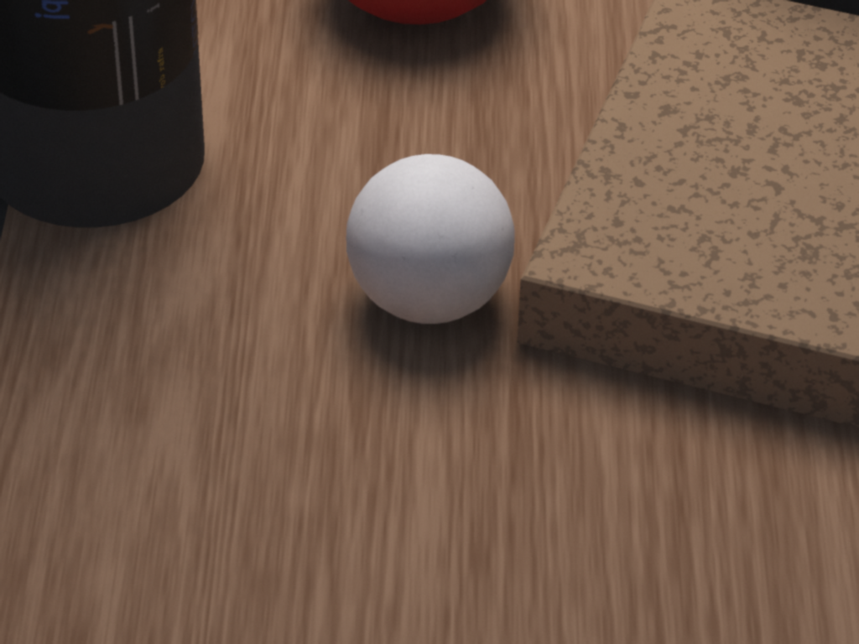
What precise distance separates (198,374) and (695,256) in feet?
0.42

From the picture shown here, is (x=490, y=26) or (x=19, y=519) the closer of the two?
(x=19, y=519)

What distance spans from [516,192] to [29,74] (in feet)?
0.45

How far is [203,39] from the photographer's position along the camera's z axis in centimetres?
73.6

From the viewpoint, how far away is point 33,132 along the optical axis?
656mm

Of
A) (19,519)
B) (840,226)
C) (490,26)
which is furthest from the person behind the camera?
(490,26)

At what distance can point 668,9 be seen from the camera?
0.71 m

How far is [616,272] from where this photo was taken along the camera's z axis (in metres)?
0.63

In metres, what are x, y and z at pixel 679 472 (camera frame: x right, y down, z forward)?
(0.061, 0.036, 0.614)

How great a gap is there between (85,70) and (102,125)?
19 mm

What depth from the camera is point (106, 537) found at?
0.60 m

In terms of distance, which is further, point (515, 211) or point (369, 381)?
point (515, 211)

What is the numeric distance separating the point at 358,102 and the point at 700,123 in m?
0.10

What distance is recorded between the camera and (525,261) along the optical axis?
669 millimetres

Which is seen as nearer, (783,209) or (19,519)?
(19,519)

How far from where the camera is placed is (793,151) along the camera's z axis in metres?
0.67

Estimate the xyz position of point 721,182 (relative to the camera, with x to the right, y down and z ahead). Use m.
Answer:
(0.076, -0.036, 0.657)

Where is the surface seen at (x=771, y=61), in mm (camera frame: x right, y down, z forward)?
(94, -71, 694)

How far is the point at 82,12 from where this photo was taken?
627mm

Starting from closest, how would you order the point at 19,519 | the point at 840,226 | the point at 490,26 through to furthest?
the point at 19,519, the point at 840,226, the point at 490,26

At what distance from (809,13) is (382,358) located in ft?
0.55

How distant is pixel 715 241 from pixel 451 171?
0.07 meters

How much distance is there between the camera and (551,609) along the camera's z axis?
583mm
